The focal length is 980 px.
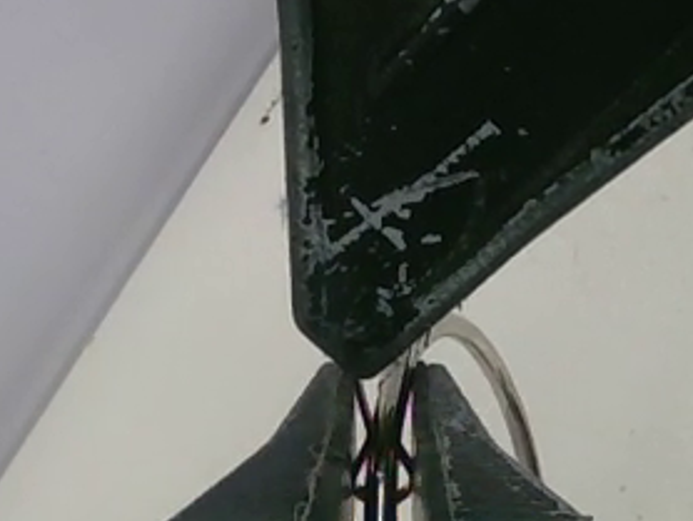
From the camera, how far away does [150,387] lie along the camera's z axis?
660mm

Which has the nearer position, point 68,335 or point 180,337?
point 180,337

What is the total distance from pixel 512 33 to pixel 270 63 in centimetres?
75.2

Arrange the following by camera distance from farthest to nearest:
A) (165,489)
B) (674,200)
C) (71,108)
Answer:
(71,108)
(165,489)
(674,200)

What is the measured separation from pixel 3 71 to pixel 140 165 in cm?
13.0

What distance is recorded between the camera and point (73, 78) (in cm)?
72.8

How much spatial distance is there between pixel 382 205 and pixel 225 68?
741 mm

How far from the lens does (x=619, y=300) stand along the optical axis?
0.504 m

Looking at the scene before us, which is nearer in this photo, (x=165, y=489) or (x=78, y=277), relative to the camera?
(x=165, y=489)

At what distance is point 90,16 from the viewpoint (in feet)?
2.406

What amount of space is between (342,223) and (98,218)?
2.187ft

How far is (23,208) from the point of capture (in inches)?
27.83

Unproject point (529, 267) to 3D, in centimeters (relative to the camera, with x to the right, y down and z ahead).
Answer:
(10.4, 0.4, 54.9)

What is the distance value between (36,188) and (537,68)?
660 millimetres

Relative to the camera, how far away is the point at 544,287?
1.754 feet

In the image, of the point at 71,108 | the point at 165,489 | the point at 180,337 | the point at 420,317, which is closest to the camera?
the point at 420,317

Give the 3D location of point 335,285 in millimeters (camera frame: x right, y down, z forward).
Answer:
(-1, 3, 117)

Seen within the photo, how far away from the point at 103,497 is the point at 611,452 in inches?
12.92

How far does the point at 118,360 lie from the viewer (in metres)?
0.697

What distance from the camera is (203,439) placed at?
603 mm

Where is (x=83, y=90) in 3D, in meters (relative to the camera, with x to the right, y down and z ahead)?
(-0.194, -0.126, 0.734)

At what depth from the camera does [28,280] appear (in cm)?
71.5
